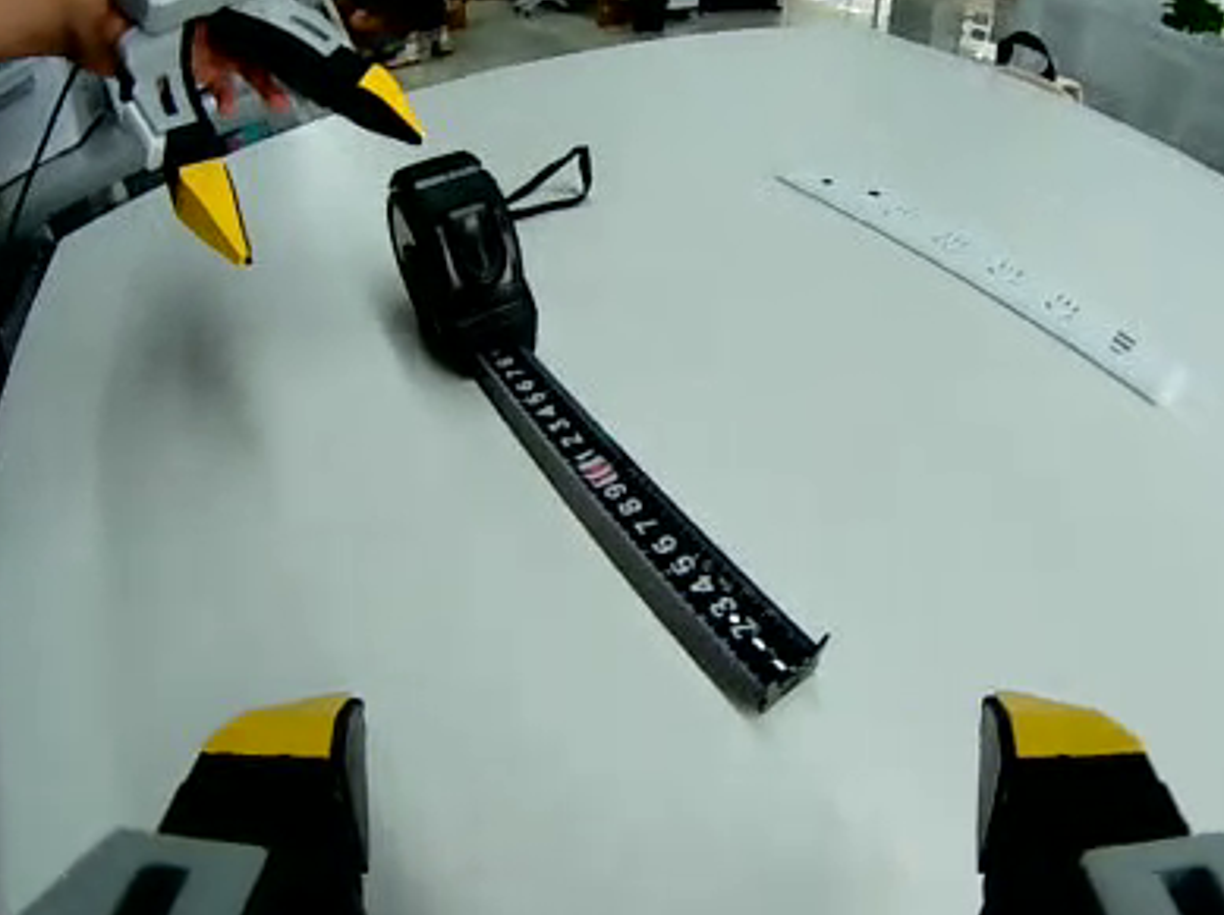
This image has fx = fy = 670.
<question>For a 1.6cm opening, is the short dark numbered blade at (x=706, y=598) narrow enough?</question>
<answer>no</answer>
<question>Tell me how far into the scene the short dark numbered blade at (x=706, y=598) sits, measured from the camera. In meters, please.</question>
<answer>Depth: 0.199m.</answer>
